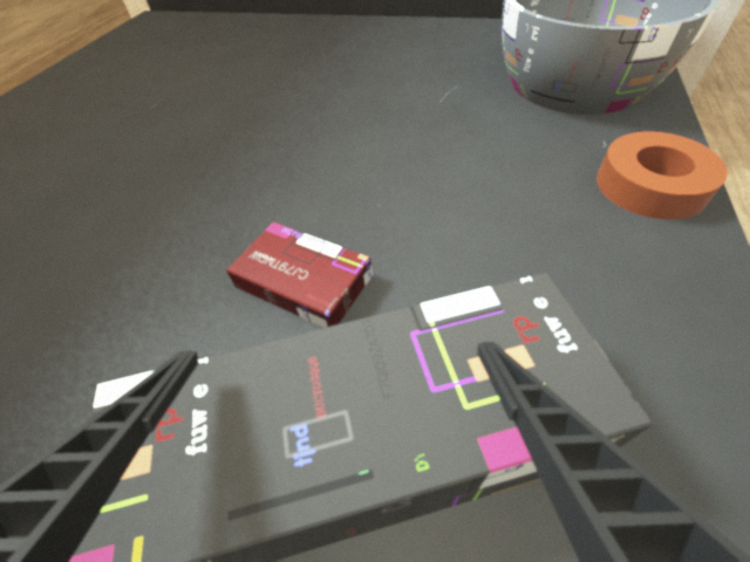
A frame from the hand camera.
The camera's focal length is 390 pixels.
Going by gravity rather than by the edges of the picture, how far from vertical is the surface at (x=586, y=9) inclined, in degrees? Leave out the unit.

13

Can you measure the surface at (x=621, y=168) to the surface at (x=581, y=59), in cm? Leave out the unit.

9.1

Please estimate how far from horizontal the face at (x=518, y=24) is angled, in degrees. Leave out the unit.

87

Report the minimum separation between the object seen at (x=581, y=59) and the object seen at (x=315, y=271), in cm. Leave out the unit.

20.8

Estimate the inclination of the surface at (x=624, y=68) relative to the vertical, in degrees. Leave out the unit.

10

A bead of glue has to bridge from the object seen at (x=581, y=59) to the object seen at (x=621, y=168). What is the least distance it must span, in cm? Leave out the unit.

4.6

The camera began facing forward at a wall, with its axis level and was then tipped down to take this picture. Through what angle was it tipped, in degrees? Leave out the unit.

51

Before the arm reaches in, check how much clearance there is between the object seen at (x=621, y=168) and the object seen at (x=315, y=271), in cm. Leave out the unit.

16.1

